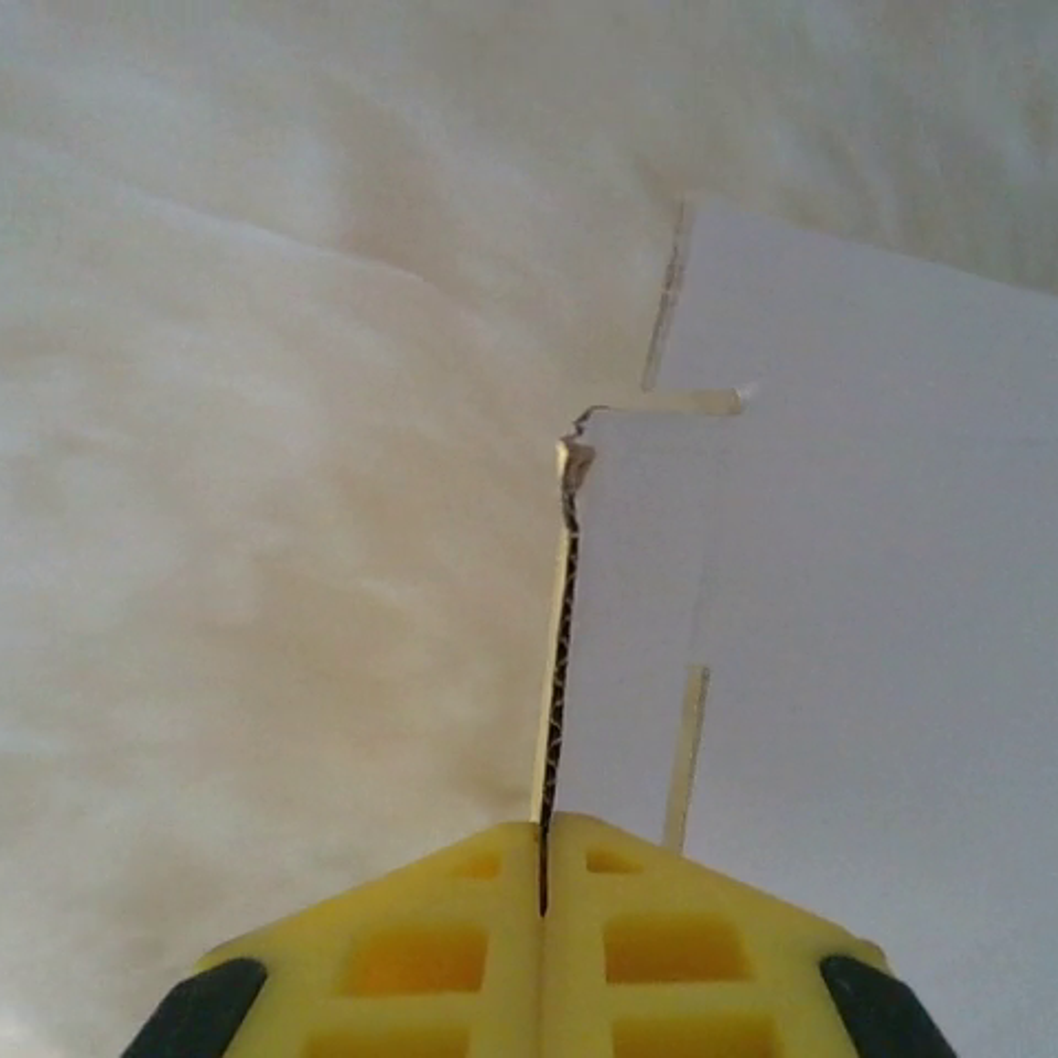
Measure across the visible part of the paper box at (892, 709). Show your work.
Actual size ≈ 21.4 cm
Endpoints: (892, 256), (892, 957)
Size in the image = 957 − 256 = 701 px
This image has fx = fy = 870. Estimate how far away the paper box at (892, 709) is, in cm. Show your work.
Depth = focal length × actual size / size in the image = 870 × 21.4 / 701 = 26.6 cm
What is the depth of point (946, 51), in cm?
25.5
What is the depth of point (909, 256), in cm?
25.5
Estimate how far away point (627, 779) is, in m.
0.235
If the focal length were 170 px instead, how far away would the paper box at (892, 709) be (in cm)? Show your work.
Depth = focal length × actual size / size in the image = 170 × 21.4 / 701 = 5.2 cm
